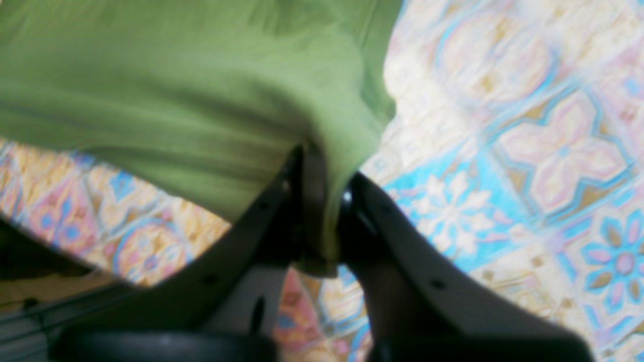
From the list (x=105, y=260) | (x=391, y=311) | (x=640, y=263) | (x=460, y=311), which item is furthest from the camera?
(x=105, y=260)

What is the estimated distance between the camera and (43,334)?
290 millimetres

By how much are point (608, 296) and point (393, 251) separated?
0.768ft

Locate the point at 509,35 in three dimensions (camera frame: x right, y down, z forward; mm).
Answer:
(145, -113, 212)

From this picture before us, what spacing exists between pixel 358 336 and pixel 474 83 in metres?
0.224

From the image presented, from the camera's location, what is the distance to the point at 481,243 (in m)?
0.210

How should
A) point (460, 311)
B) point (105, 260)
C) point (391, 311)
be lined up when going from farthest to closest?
point (105, 260), point (391, 311), point (460, 311)

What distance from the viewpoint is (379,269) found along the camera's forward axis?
0.076m

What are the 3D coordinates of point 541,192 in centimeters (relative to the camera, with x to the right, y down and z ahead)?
(16.3, 0.8, 20.3)

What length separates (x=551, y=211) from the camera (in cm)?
20.1

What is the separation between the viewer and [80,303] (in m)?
0.344

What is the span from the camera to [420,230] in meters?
0.219

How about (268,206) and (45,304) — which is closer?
(268,206)

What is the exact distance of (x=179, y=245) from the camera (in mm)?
266

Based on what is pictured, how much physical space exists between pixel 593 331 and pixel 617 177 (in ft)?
0.363

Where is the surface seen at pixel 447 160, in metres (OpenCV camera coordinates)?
(0.099, -0.017, 0.218)

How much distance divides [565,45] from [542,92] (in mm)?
39

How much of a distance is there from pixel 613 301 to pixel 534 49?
19.2cm

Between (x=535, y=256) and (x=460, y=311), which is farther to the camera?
(x=535, y=256)

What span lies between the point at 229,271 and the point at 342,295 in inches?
7.50

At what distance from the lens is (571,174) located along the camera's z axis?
0.655 feet

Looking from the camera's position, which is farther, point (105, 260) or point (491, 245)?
point (105, 260)

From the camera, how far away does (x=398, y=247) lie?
0.067 m
